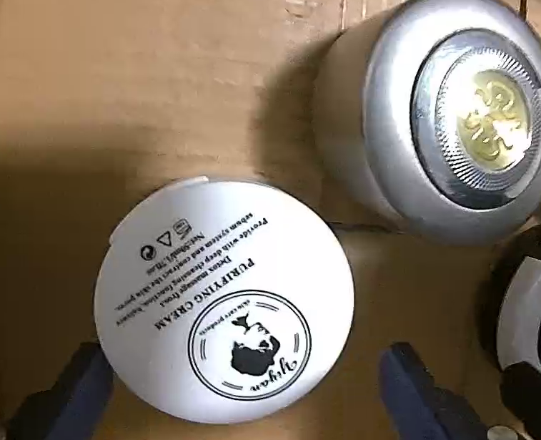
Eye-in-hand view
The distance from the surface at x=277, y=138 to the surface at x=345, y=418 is 11.7 cm.
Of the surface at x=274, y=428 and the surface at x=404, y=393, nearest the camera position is the surface at x=404, y=393.
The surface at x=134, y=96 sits 13.6 cm from the camera.
